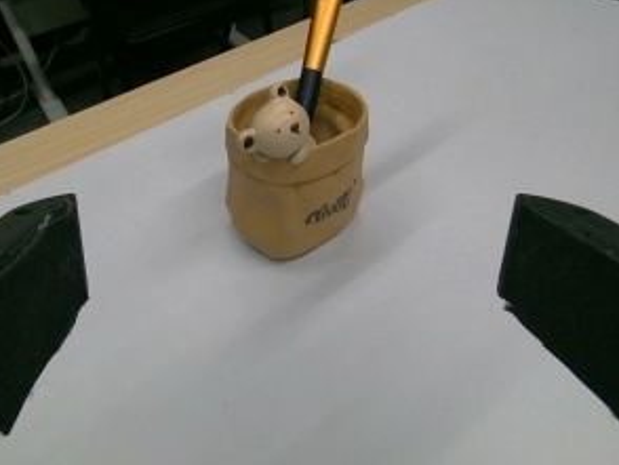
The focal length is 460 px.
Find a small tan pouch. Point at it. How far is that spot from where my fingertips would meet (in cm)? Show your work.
Where the fingertips would meet: at (300, 242), depth: about 11.4 cm
Small tan pouch: at (293, 203), depth: about 24.0 cm
Ahead = object depth - fingertip depth = 24.0 - 11.4 = 12.6 cm
Right of the fingertips: about 0.7 cm
Down from the fingertips: about -1.2 cm
Total distance = sqrt(ahead^2 + right^2 + down^2) = sqrt(12.6^2 + 0.7^2 + (-1.2)^2) = 12.7 cm
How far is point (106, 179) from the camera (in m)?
0.337
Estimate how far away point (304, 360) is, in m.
0.229
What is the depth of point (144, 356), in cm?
23.6
